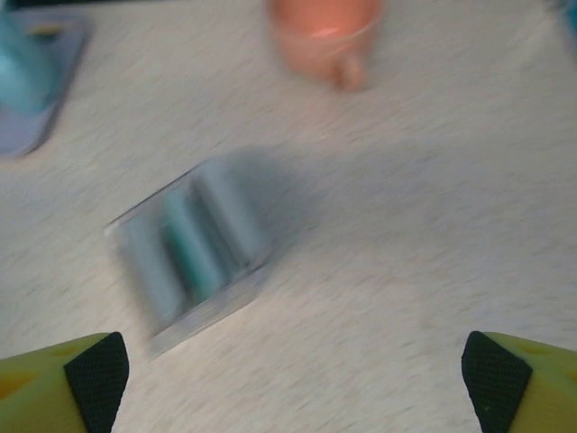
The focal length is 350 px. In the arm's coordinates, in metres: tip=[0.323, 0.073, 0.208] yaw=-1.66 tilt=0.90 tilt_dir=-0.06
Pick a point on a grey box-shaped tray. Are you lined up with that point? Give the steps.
Grey box-shaped tray: at (243, 289)
Going straight down, the gripper lands at: (304, 374)
Error right in the picture: about -0.044 m
Error up in the picture: about 0.059 m
Picture right, in the arm's axes = (cos(yaw), sin(yaw)) = (cos(-1.66), sin(-1.66)) = (-0.089, -0.996)
Picture up, in the arm's axes = (-sin(yaw), cos(yaw)) = (0.996, -0.089)
Move = error right * picture right + error up * picture up = -0.044 * (-0.089, -0.996) + 0.059 * (0.996, -0.089) = (0.063, 0.039) m
New position = tip + move = (0.323, 0.073) + (0.063, 0.039) = (0.386, 0.112) m
Distance to move = sqrt(0.063^2 + 0.039^2) = 0.074 m
Lined up (within 0.02 m)? 0.074 >= 0.02, so no
